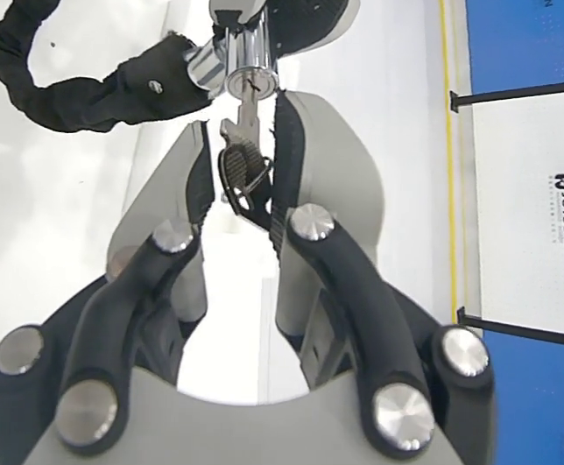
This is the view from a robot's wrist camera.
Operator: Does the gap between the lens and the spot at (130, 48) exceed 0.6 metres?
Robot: No.
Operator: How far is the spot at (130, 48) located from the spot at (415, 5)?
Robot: 2.399 metres.
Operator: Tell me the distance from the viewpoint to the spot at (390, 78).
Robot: 2.088 metres.
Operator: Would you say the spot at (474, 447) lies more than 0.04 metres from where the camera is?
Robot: Yes.
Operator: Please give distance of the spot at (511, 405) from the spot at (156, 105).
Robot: 3.070 metres.
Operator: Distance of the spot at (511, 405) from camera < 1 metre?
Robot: No.
